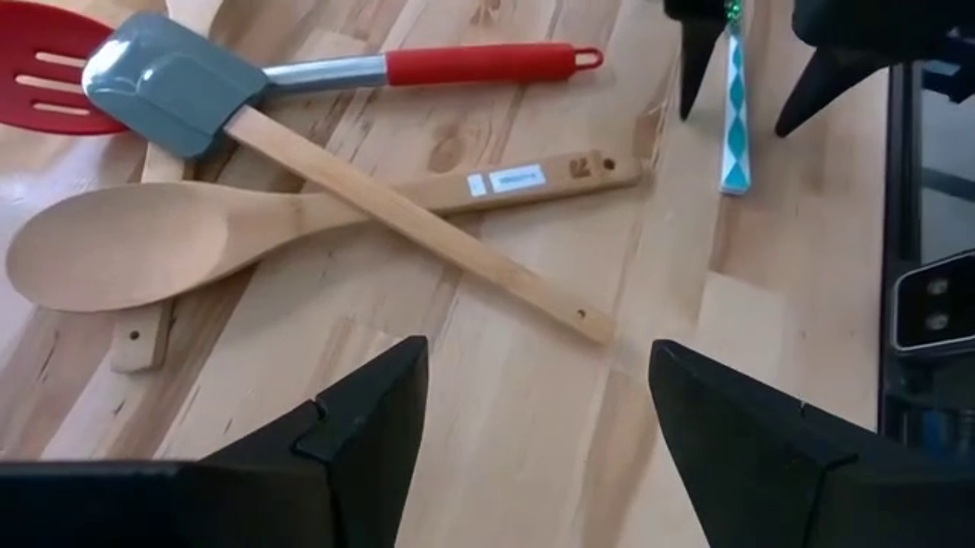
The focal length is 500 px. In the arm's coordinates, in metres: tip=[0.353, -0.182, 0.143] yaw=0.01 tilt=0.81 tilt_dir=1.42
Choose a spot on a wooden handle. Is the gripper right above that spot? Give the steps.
Wooden handle: at (348, 184)
Spot straight below the gripper: (469, 441)
Offset right in the image ≈ -0.065 m
Offset up in the image ≈ 0.117 m
Image right, in the arm's axes = (cos(yaw), sin(yaw)) = (cos(0.01), sin(0.01)) = (1.000, 0.010)
Image up, in the arm's axes = (-sin(yaw), cos(yaw)) = (-0.010, 1.000)
Move = offset right × image right + offset up × image up = -0.065 × (1.000, 0.010) + 0.117 × (-0.010, 1.000) = (-0.066, 0.116) m
Goal = tip + move = (0.353, -0.182) + (-0.066, 0.116) = (0.287, -0.066) m
Length of the move = √((-0.066)² + 0.116²) = 0.133 m
Lined up (within 0.02 m)? 0.133 ≥ 0.02, so no
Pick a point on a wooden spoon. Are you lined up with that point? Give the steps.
Wooden spoon: at (182, 236)
Spot straight below the gripper: (469, 441)
Offset right in the image ≈ -0.138 m
Offset up in the image ≈ 0.086 m
Image right, in the arm's axes = (cos(yaw), sin(yaw)) = (cos(0.01), sin(0.01)) = (1.000, 0.010)
Image up, in the arm's axes = (-sin(yaw), cos(yaw)) = (-0.010, 1.000)
Move = offset right × image right + offset up × image up = -0.138 × (1.000, 0.010) + 0.086 × (-0.010, 1.000) = (-0.139, 0.085) m
Goal = tip + move = (0.353, -0.182) + (-0.139, 0.085) = (0.214, -0.097) m
Length of the move = √((-0.139)² + 0.085²) = 0.163 m
Lined up (within 0.02 m)? 0.163 ≥ 0.02, so no
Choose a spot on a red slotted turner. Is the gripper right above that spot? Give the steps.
Red slotted turner: at (44, 84)
Spot straight below the gripper: (469, 441)
Offset right in the image ≈ -0.224 m
Offset up in the image ≈ 0.169 m
Image right, in the arm's axes = (cos(yaw), sin(yaw)) = (cos(0.01), sin(0.01)) = (1.000, 0.010)
Image up, in the arm's axes = (-sin(yaw), cos(yaw)) = (-0.010, 1.000)
Move = offset right × image right + offset up × image up = -0.224 × (1.000, 0.010) + 0.169 × (-0.010, 1.000) = (-0.226, 0.167) m
Goal = tip + move = (0.353, -0.182) + (-0.226, 0.167) = (0.127, -0.015) m
Length of the move = √((-0.226)² + 0.167²) = 0.281 m
Lined up (within 0.02 m)? 0.281 ≥ 0.02, so no
